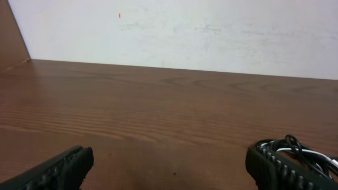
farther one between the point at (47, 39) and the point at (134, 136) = point at (47, 39)
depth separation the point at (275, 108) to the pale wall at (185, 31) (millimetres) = 121
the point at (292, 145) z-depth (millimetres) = 294
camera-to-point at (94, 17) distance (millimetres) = 560
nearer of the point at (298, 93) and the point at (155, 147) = point at (155, 147)
